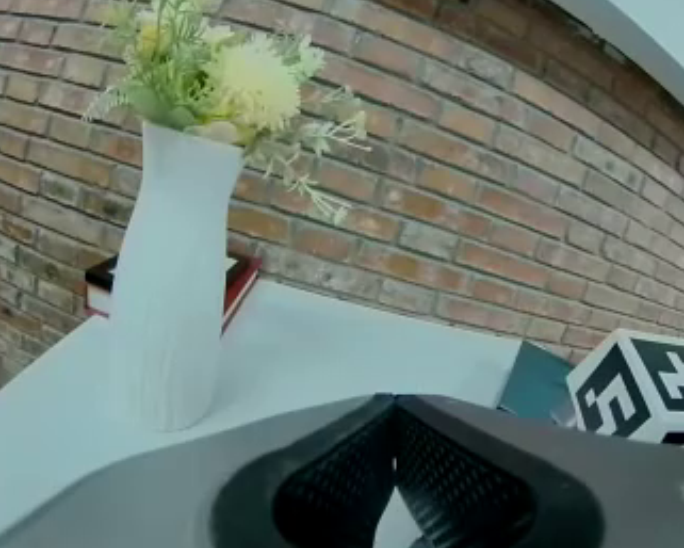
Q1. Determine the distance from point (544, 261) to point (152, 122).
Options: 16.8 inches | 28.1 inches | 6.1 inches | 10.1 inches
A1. 28.1 inches

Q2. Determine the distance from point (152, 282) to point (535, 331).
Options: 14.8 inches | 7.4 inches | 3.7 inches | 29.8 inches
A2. 29.8 inches

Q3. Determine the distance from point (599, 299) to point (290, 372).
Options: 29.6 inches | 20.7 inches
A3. 29.6 inches

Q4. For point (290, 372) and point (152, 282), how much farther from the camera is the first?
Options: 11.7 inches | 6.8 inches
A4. 6.8 inches

